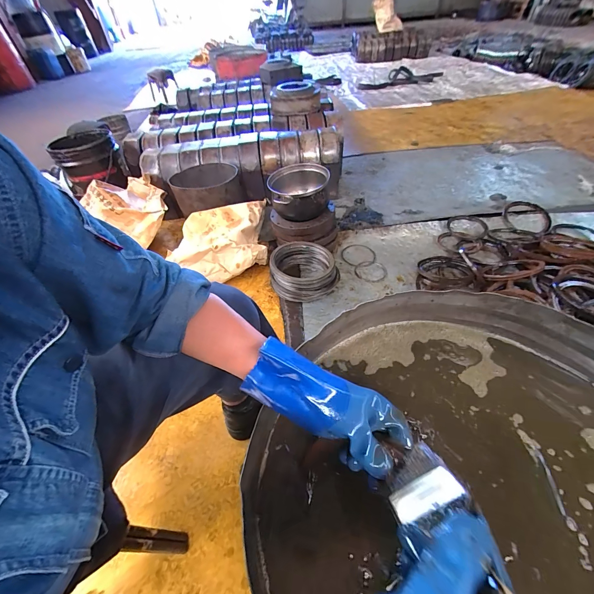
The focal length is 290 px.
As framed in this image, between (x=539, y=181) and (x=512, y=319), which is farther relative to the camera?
(x=539, y=181)

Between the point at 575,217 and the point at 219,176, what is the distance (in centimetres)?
152.8

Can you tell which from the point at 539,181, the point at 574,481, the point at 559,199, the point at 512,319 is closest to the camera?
the point at 574,481

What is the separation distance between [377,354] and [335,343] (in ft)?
0.252

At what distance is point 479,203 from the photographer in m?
1.408

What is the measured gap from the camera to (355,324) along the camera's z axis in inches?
20.67

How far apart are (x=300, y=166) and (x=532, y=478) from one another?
1047mm

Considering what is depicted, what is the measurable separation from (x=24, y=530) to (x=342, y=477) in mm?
343

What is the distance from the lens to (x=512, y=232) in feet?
3.856

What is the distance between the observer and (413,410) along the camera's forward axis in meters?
0.454

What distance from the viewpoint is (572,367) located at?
0.479 metres

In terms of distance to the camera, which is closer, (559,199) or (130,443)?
(130,443)

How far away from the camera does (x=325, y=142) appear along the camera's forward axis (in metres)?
1.341

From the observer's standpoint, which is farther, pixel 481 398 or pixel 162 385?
pixel 481 398

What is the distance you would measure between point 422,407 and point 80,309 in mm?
462

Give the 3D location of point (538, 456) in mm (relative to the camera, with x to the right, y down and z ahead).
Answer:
(332, 219, 406)

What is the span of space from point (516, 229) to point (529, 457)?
1.070m

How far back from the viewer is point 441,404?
461 mm

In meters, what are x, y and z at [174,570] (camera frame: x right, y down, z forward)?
(-0.237, 0.531, 0.572)

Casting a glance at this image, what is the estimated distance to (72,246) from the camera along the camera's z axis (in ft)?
0.754

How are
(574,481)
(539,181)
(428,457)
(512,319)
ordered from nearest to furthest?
1. (428,457)
2. (574,481)
3. (512,319)
4. (539,181)

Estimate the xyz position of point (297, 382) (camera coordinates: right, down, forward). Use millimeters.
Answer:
(1, 94, 322)

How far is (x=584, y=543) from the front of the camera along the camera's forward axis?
34.3cm
